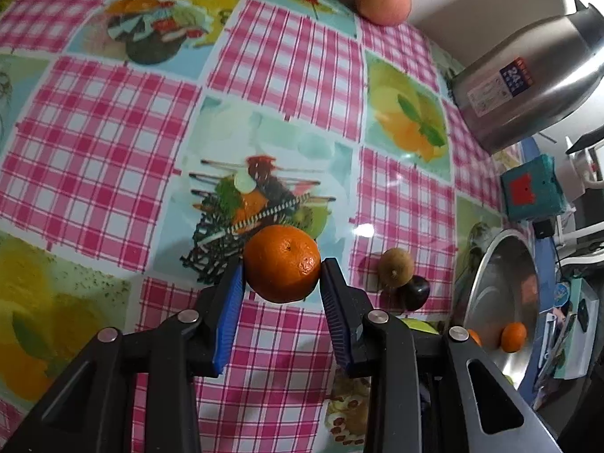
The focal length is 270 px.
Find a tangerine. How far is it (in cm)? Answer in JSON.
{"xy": [283, 261], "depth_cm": 11.5}
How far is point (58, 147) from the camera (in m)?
0.130
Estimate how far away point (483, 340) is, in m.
0.211
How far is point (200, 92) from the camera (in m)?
0.172
